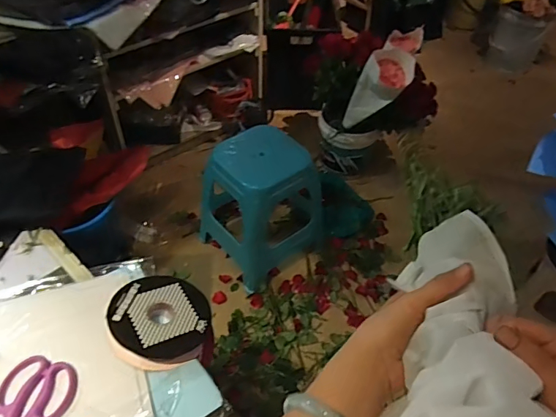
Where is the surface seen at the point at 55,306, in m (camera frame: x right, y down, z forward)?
(-0.327, 0.145, 0.664)

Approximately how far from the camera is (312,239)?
1.592 m

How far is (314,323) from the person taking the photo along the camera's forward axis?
1.511 meters

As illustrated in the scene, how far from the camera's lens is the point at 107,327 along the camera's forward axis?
62.5 cm

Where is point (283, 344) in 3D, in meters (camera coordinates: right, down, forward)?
(0.016, 0.428, 1.446)

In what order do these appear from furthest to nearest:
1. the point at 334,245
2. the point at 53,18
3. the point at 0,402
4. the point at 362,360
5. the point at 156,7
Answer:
the point at 334,245 > the point at 156,7 > the point at 53,18 > the point at 0,402 > the point at 362,360

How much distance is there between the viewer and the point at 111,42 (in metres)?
1.408

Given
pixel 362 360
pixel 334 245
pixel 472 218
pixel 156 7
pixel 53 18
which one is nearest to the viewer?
pixel 362 360

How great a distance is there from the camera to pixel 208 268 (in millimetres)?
1634

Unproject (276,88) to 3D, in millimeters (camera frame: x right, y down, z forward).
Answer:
(-10, -562, 2161)

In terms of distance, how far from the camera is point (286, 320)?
59.49 inches

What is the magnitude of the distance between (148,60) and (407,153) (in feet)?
4.499

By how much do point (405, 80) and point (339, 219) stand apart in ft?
1.858

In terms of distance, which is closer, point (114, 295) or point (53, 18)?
point (114, 295)

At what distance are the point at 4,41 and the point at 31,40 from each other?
7.5cm

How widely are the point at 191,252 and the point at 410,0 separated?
1.837m

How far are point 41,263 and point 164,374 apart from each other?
0.978 ft

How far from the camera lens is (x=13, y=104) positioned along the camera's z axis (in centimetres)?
140.1

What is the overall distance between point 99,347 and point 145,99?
1.339 meters

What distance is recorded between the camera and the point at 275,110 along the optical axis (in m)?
2.155

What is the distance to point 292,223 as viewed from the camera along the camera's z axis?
5.956 feet

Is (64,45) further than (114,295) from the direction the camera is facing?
Yes

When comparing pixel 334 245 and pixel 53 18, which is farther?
pixel 334 245
